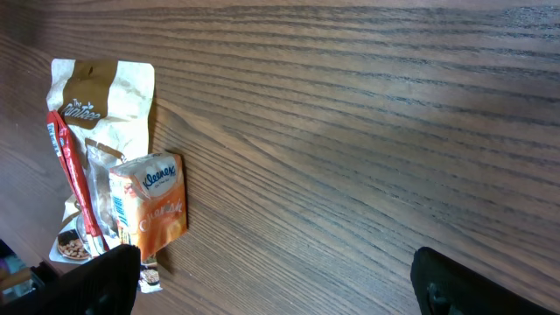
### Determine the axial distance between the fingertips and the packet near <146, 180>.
10.7 cm

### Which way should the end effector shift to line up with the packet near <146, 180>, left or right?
left

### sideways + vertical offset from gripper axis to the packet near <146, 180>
left 9.6 cm and down 3.0 cm

